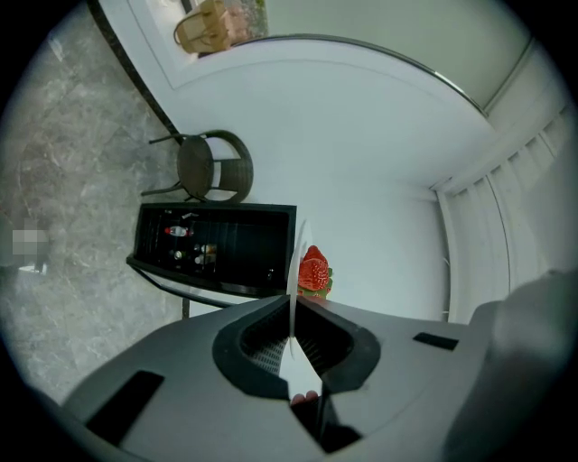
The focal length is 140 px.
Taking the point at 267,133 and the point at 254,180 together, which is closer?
the point at 267,133

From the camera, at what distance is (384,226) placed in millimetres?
1103

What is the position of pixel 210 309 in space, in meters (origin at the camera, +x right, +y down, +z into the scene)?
(-0.677, 0.685, 0.971)

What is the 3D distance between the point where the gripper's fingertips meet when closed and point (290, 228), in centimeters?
46.4

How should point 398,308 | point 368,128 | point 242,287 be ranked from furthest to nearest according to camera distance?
1. point 398,308
2. point 368,128
3. point 242,287

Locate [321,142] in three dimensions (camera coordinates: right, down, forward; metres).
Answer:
(0.220, -0.627, 0.858)

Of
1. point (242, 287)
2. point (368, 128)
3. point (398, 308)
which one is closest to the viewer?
point (242, 287)

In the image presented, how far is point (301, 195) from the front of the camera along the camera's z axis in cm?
118.2

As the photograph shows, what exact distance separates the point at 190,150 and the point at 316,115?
78.2 centimetres

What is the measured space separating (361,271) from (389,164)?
94.3 cm

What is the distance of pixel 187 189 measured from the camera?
679mm

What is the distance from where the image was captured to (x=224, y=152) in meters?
0.938

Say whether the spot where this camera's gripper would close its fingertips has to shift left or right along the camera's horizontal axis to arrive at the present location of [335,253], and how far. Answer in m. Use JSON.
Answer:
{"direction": "right", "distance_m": 0.364}

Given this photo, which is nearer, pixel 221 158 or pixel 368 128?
pixel 368 128

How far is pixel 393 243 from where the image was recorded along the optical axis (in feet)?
3.501

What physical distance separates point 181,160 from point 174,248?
556 millimetres

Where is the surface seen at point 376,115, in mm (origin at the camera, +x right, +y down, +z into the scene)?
(516, -693, 589)

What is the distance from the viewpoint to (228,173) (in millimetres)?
971

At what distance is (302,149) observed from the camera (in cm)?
93.5

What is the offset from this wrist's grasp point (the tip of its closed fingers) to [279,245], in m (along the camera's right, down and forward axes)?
(-0.073, 0.044, 0.721)

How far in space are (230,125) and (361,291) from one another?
62.60 inches

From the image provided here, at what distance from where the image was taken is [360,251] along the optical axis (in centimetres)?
106.8

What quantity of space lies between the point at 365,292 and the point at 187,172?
1537 millimetres

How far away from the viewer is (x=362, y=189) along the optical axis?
1174 mm

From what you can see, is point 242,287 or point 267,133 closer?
point 242,287

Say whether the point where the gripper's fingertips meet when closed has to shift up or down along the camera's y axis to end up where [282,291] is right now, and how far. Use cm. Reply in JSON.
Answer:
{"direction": "down", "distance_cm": 17.6}

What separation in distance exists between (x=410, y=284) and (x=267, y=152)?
5.629ft
